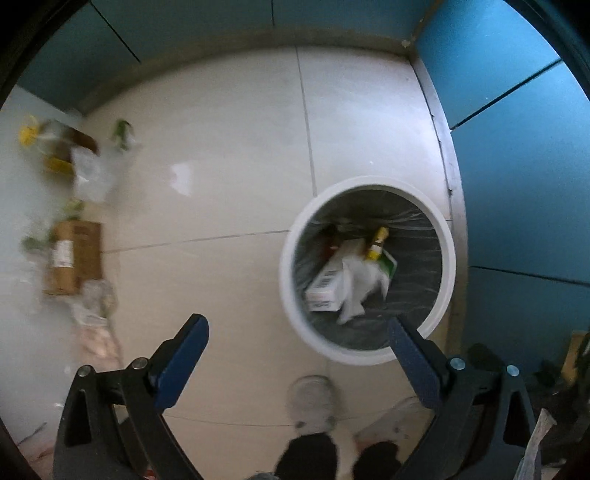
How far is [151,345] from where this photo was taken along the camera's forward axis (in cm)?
52.3

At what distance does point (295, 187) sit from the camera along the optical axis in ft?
1.68

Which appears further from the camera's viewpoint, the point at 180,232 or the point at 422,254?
the point at 180,232

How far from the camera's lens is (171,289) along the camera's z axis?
51.8cm

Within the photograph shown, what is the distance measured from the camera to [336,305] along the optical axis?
0.30m

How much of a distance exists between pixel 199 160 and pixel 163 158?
11.8 cm

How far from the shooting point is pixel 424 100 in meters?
0.50

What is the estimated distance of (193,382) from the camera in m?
0.53

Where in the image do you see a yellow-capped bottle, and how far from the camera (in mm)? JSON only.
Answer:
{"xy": [376, 242], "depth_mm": 358}

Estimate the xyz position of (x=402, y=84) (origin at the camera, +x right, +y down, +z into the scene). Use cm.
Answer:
(33.4, -51.1, 49.9)

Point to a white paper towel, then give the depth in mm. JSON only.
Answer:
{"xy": [360, 284], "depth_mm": 356}

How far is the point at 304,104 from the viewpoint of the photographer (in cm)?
50.4

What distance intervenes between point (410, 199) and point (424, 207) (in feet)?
0.07

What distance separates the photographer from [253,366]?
0.53 meters

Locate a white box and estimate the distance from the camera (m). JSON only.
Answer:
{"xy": [325, 286], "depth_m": 0.312}

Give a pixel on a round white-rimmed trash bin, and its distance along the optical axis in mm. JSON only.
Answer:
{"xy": [288, 259], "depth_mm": 262}

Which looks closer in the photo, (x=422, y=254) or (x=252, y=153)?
(x=422, y=254)

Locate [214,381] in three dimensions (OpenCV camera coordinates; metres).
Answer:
(-0.230, 0.376, 0.529)

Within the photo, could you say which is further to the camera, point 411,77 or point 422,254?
point 411,77

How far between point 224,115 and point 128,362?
2.691 ft

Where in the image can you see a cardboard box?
(74, 255)

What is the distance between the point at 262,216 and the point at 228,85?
41.2cm
